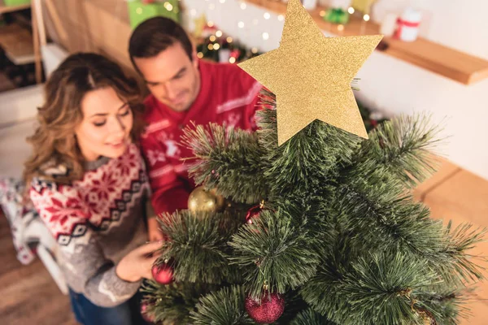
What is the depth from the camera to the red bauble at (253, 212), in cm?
55.8
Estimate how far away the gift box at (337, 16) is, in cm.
126.5
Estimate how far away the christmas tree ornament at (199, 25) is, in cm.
197.8
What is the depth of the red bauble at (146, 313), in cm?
69.4
